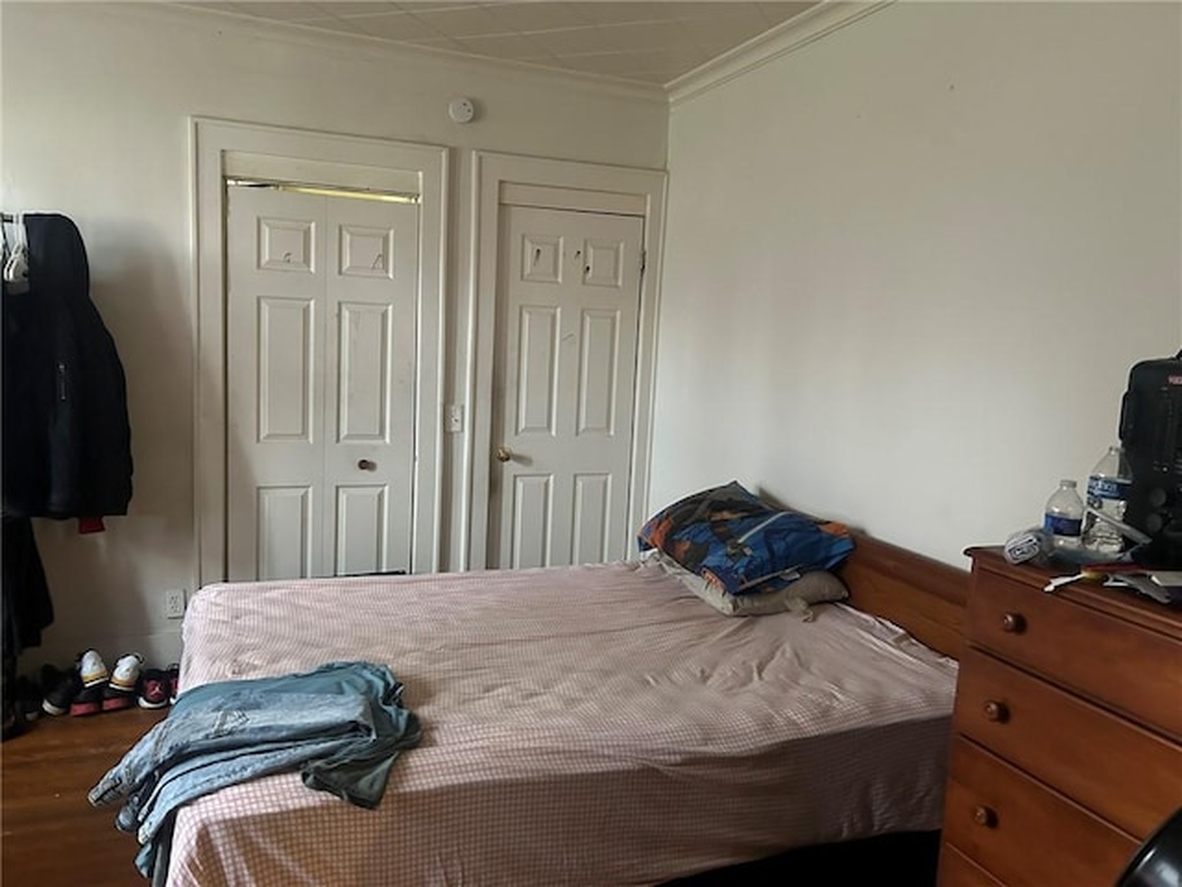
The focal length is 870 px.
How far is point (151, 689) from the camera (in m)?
3.148
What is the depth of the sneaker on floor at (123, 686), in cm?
313.9
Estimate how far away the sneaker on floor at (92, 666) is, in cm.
311.3
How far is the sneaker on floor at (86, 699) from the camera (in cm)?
306.8
